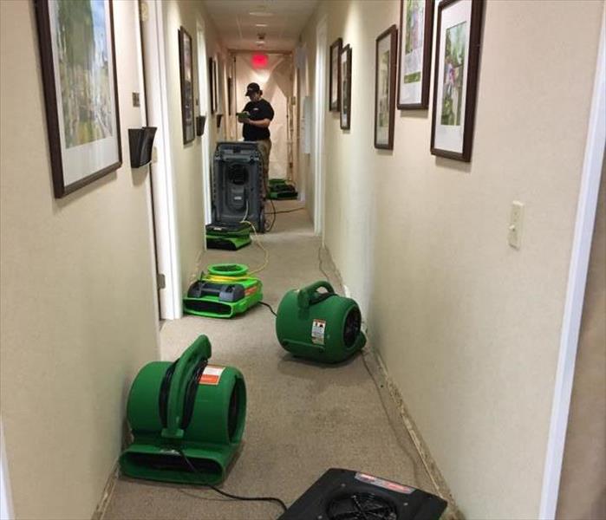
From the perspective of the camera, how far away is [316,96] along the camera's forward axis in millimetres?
6445

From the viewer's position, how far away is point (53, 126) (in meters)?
1.52

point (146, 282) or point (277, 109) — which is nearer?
point (146, 282)

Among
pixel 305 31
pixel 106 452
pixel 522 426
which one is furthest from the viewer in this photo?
pixel 305 31

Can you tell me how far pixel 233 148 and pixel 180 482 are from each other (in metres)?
4.76

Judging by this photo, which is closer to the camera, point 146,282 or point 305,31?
point 146,282

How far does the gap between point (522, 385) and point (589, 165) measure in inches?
23.4

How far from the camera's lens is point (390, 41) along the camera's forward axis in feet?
9.16

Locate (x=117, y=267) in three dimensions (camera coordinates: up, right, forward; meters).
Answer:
(-0.03, -0.71, 2.20)

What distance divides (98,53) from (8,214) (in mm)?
901

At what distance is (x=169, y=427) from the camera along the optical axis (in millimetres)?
2094

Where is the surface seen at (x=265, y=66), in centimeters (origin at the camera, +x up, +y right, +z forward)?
(373, -72, 1105)

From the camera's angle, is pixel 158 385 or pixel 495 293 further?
pixel 158 385

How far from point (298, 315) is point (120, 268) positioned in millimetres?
1145

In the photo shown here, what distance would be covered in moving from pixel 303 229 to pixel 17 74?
565cm

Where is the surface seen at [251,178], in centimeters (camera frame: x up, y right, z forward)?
(92, -58, 646)

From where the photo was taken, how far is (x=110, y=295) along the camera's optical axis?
2098 millimetres

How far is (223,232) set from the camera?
5.98m

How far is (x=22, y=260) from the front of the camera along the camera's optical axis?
4.43ft

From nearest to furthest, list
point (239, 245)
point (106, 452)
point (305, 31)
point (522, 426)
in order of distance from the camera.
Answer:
point (522, 426)
point (106, 452)
point (239, 245)
point (305, 31)

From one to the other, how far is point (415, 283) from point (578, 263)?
4.31 feet

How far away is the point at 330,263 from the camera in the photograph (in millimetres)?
5328

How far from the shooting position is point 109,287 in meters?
2.09
